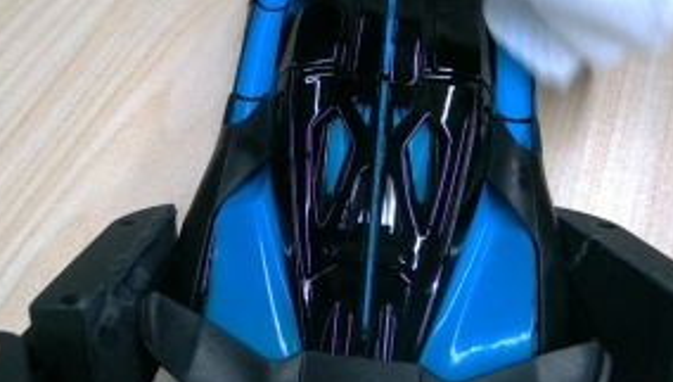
Input: Tell me the distance from the viewpoint to the spot at pixel (650, 328). I need it in metres. Number only.
Output: 0.067
Input: What depth does the camera see the spot at pixel (532, 198) at? I need it in metres. Number only.
Output: 0.080
Input: What distance separates the spot at pixel (657, 179) from the camera? I need it in metres. Number only.
Output: 0.124
Input: which one is more distant the spot at pixel (344, 36) or the spot at pixel (3, 72)
Output: spot at pixel (3, 72)
Input: Tell me the distance between the camera and the spot at pixel (143, 274). I need it in metres. Number only.
Output: 0.074
Input: what's the real distance the spot at pixel (532, 198) to the spot at pixel (439, 88)
I need it in metres. Number only.
Output: 0.022
